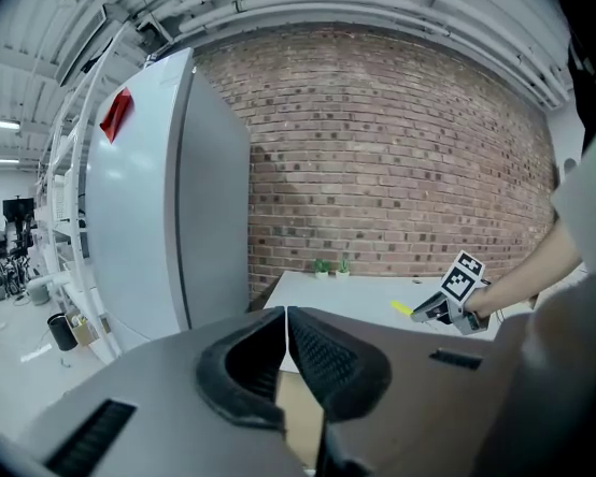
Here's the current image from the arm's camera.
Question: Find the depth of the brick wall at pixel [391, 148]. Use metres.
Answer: 0.745 m.

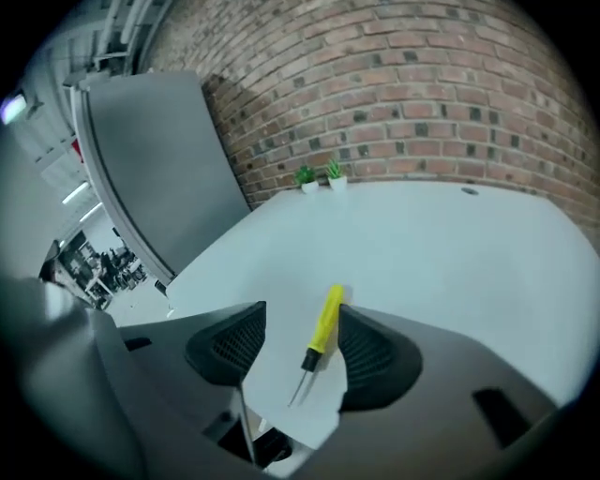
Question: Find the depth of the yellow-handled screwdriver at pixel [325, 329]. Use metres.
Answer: 0.130 m.

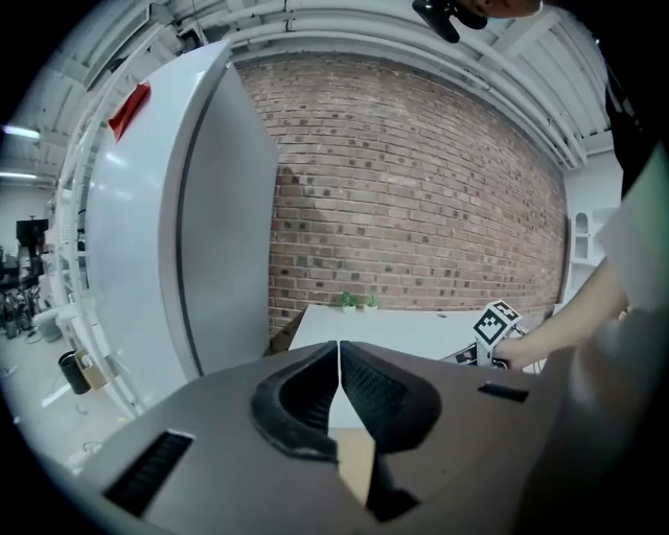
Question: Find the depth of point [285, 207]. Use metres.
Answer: 0.731 m.

